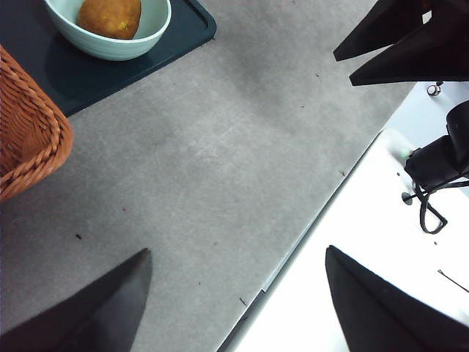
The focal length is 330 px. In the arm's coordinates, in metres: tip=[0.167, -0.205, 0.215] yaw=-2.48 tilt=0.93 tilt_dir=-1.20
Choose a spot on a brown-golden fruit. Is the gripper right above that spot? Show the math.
Brown-golden fruit: at (111, 16)
Going straight down, the gripper lands at: (159, 319)
Gap right in the picture ~ -0.088 m
Gap up in the picture ~ 0.265 m
Picture right, in the arm's axes = (cos(yaw), sin(yaw)) = (cos(-2.48), sin(-2.48)) = (-0.789, -0.614)
Picture up, in the arm's axes = (-sin(yaw), cos(yaw)) = (0.614, -0.789)
Move = gap right * picture right + gap up * picture up = -0.088 * (-0.789, -0.614) + 0.265 * (0.614, -0.789) = (0.232, -0.155) m
Target = tip + move = (0.167, -0.205) + (0.232, -0.155) = (0.399, -0.360) m
Length of the move = sqrt(0.232**2 + (-0.155)**2) = 0.279 m
Lined up (within 0.02 m)? 0.279 >= 0.02, so no
